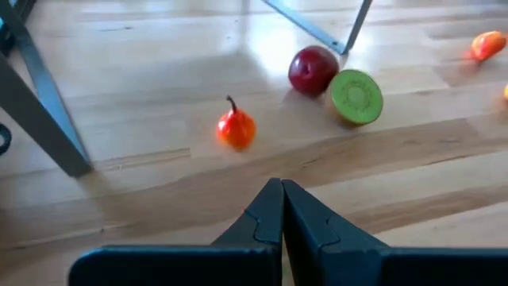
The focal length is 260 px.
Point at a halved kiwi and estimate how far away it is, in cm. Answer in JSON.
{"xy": [356, 97], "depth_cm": 22.1}
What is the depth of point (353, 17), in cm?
36.4
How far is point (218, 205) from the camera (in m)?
0.19
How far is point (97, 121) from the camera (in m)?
0.22
